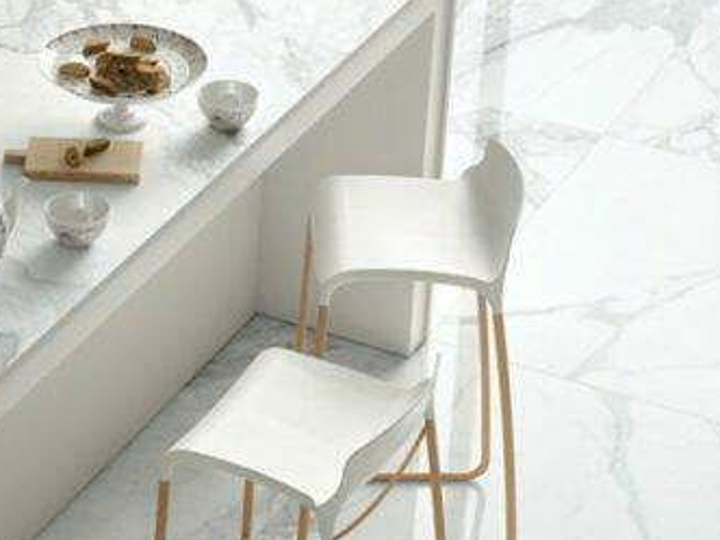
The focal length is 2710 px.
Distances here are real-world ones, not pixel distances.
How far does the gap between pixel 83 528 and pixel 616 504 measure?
3.32 feet

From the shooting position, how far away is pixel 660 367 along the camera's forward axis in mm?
5607

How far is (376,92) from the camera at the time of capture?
531 cm

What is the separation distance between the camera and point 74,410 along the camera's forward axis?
4.98m

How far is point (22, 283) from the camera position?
405cm

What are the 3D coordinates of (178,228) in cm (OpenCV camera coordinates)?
(-29, -7, 429)

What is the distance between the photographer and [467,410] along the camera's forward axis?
545cm

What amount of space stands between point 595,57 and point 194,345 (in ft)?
5.83

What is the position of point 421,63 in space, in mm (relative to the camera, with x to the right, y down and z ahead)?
(116, -393, 5242)

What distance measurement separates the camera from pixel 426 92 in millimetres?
5276

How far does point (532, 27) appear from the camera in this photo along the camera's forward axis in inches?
275

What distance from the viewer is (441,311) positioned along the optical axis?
5.81 meters

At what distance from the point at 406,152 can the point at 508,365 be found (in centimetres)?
48

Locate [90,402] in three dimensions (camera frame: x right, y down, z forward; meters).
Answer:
(-0.50, 0.25, 5.04)

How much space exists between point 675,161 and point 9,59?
2.13m

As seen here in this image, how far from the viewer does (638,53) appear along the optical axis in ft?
22.5

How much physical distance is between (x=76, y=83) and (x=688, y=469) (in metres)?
1.48
